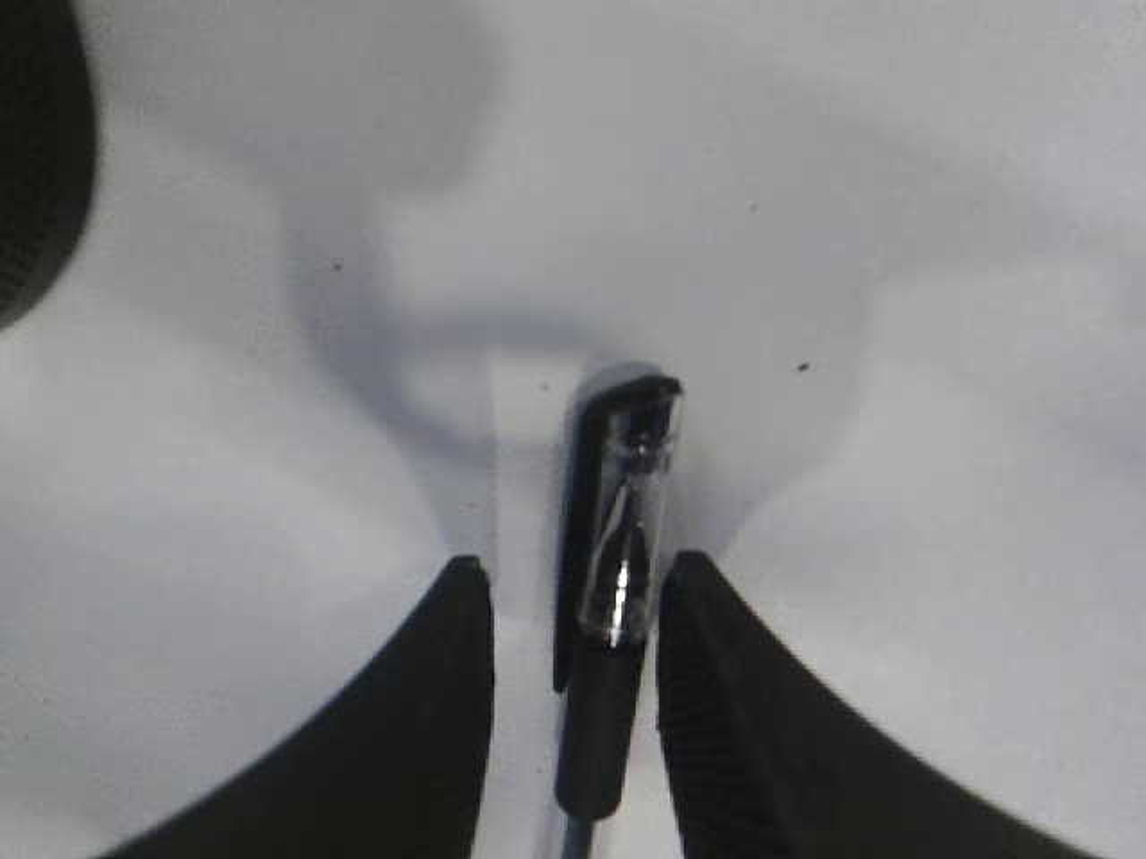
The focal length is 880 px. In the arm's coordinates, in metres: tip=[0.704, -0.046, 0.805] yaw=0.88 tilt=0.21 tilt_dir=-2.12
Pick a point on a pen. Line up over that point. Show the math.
Pen: pixel (620, 573)
Going straight down, the gripper lands at: (568, 578)
Gap right in the picture ≈ 0.007 m
Gap up in the picture ≈ 0.003 m
Picture right, in the arm's axes = (cos(yaw), sin(yaw)) = (cos(0.88), sin(0.88)) = (0.637, 0.771)
Picture up, in the arm's axes = (-sin(yaw), cos(yaw)) = (-0.771, 0.637)
Move = gap right × picture right + gap up × picture up = 0.007 × (0.637, 0.771) + 0.003 × (-0.771, 0.637) = (0.002, 0.007) m
Goal = tip + move = (0.704, -0.046) + (0.002, 0.007) = (0.706, -0.039) m
Distance to move = √(0.002² + 0.007²) = 0.007 m
Lined up to begin with (within 0.02 m)? 0.007 < 0.02, so yes
